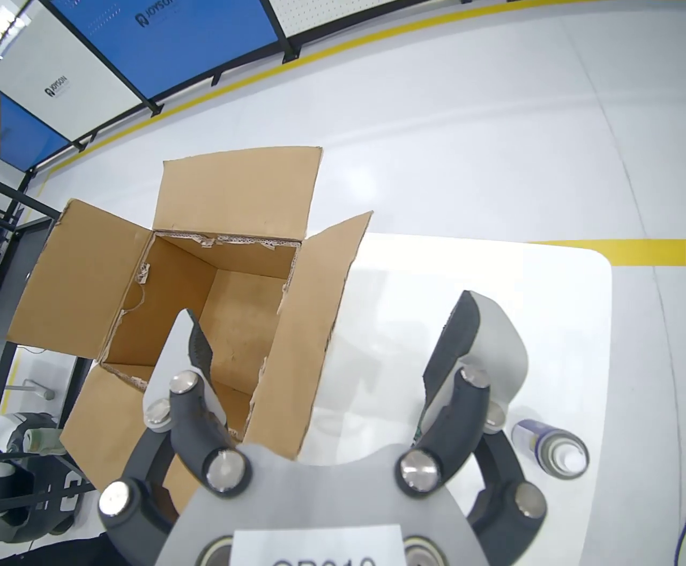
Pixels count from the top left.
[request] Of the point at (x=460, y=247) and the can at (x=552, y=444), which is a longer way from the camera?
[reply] point at (x=460, y=247)
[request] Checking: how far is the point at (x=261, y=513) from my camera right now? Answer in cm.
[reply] 5
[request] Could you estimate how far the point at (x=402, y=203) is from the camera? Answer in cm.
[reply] 117
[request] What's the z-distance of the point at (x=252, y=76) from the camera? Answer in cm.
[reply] 197
